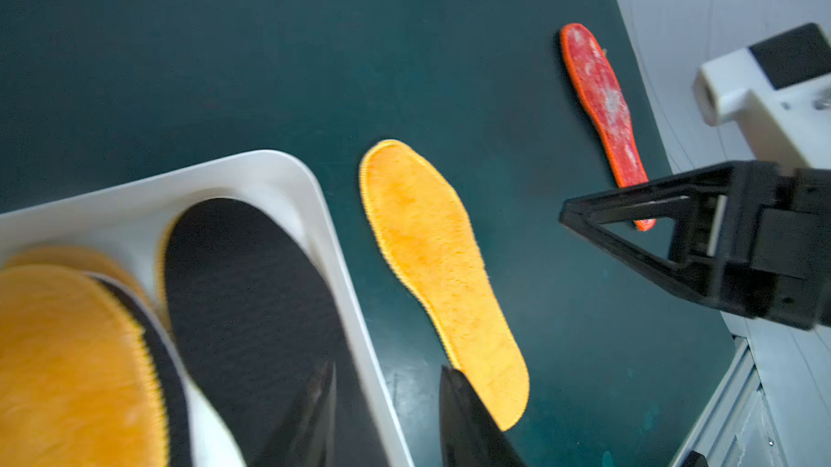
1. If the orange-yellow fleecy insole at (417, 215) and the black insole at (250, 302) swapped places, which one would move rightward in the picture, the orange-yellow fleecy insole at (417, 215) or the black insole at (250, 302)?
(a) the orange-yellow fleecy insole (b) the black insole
b
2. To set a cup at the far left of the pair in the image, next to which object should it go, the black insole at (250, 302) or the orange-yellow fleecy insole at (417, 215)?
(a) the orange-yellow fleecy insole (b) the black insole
b
